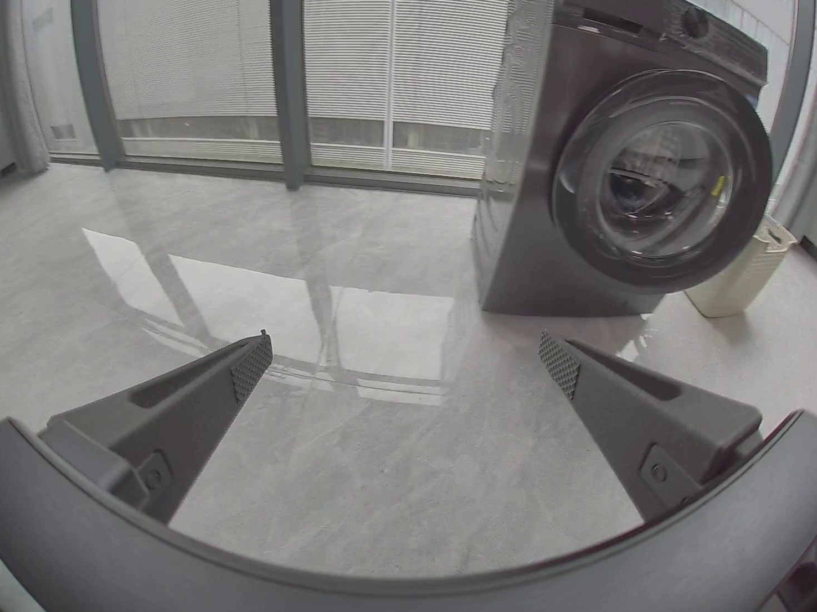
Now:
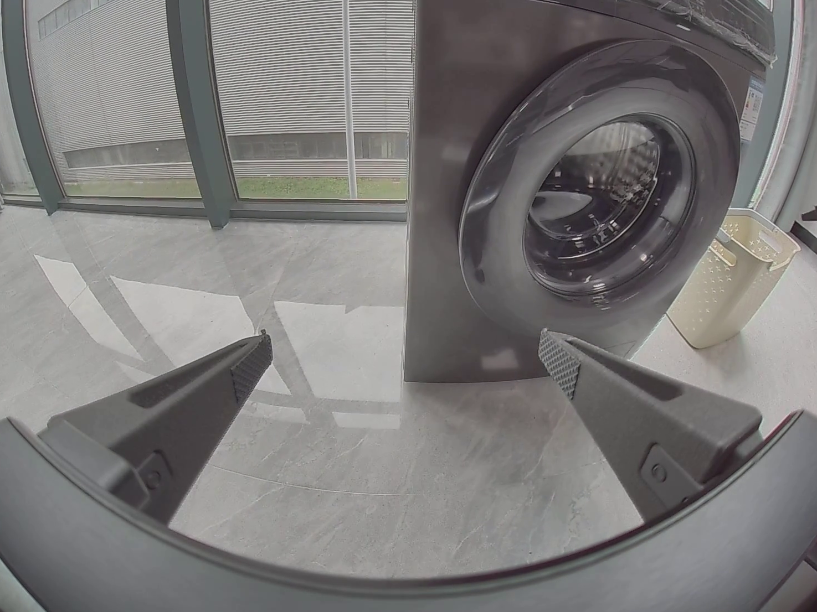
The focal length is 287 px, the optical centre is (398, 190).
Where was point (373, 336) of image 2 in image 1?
[447, 279]
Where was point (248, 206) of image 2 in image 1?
[321, 172]
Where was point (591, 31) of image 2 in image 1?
[643, 62]
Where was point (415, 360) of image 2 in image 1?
[495, 288]
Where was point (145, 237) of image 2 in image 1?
[219, 193]
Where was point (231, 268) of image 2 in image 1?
[313, 222]
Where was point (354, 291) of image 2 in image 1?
[427, 245]
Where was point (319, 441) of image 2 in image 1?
[413, 356]
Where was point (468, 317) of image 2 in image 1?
[543, 248]
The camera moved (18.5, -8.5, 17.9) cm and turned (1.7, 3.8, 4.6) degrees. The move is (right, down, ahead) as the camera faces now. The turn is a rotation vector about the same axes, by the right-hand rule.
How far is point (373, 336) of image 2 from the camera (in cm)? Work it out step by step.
Same point in image 1: (447, 279)
Lens distortion: too large to triangulate
Depth by eye ≈ 69.5 cm
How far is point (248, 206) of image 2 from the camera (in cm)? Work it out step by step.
Same point in image 1: (321, 172)
Lens distortion: too large to triangulate
Depth by eye ≈ 117.6 cm
